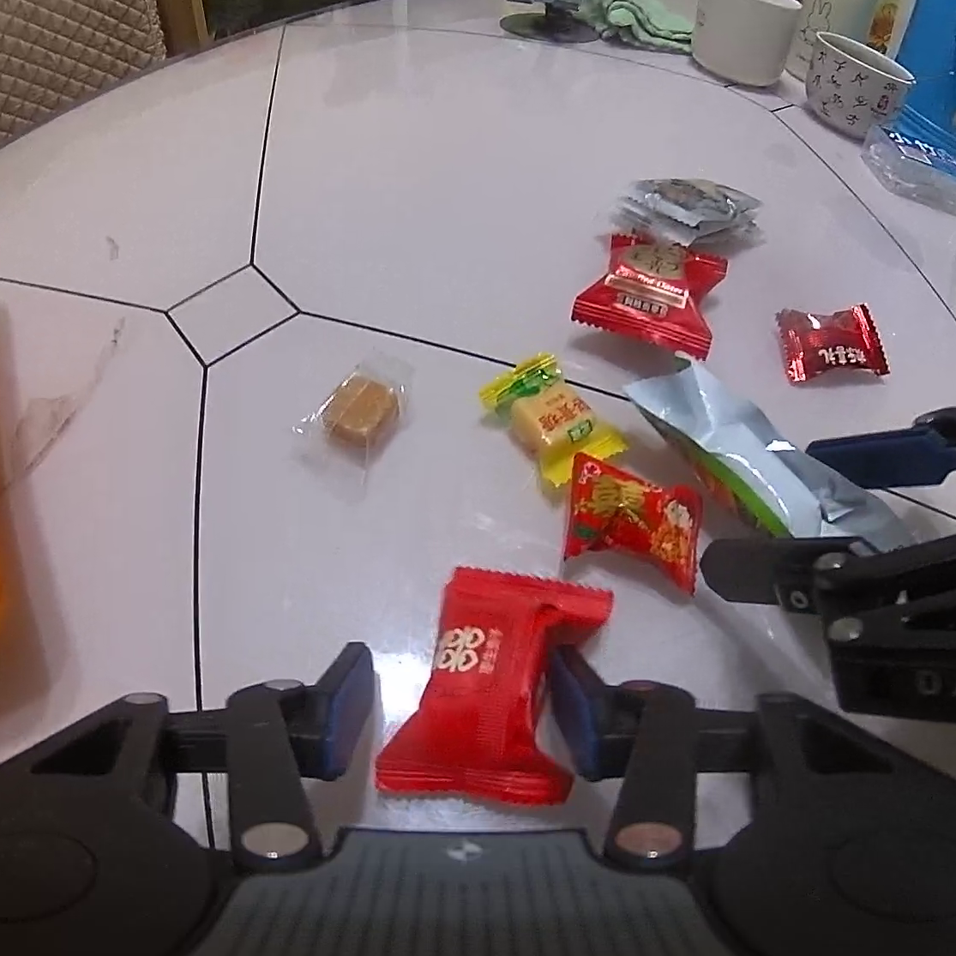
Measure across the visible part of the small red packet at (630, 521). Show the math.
Real span ~ 4.0 cm
Opposite edges: (569, 505), (697, 540)
Span in the image = sqrt((697 - 569)**2 + (540 - 505)**2) = 133 px
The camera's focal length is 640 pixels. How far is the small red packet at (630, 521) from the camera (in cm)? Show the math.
Distance = focal length * real span / span in the image = 640 * 4.0 / 133 = 19.2 cm
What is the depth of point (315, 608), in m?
0.187
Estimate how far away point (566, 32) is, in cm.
44.2
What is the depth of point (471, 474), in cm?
21.1
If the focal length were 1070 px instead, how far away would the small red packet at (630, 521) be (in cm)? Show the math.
Distance = focal length * real span / span in the image = 1070 * 4.0 / 133 = 32.2 cm
